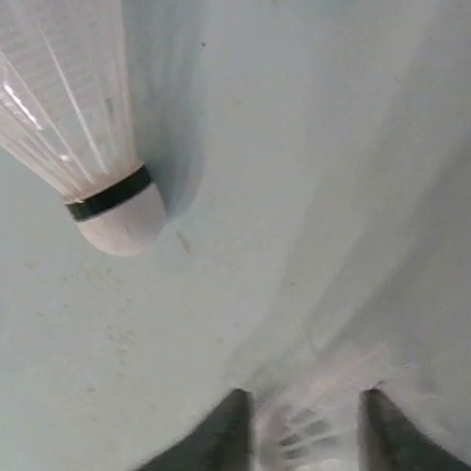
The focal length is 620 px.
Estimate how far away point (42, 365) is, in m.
0.253
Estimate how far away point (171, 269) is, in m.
0.203
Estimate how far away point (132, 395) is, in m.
0.233
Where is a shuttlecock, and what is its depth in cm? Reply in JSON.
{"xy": [16, 53], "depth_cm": 15.6}
